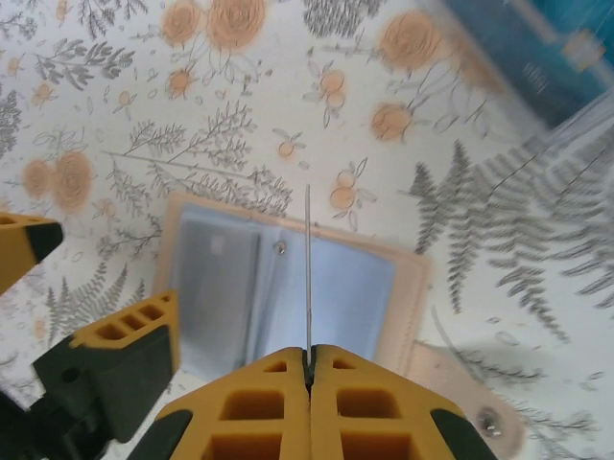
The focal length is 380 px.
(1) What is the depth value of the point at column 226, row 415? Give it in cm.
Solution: From where the picture was taken, the point at column 226, row 415 is about 6.9cm away.
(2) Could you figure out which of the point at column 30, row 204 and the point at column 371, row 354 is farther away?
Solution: Looking at the point at column 30, row 204 and the point at column 371, row 354, the one further back is the point at column 30, row 204.
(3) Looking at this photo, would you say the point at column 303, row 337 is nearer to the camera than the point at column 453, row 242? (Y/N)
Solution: N
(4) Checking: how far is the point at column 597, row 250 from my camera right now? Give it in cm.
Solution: Looking through the camera, the point at column 597, row 250 is about 15.2cm away.
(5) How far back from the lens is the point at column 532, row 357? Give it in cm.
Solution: The depth of the point at column 532, row 357 is 16.2cm.
